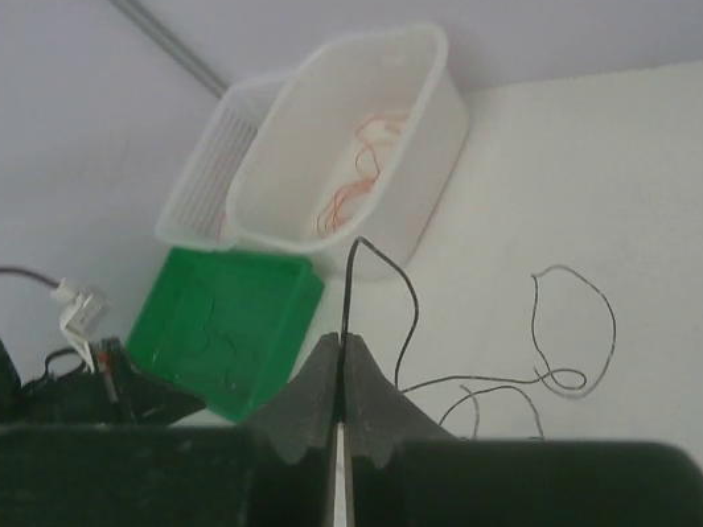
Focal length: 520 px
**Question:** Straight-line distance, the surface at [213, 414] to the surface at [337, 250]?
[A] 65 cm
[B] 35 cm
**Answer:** [B] 35 cm

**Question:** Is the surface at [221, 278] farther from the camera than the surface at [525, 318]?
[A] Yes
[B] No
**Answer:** [A] Yes

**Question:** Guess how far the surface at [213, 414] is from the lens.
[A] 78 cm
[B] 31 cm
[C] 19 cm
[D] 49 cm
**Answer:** [A] 78 cm

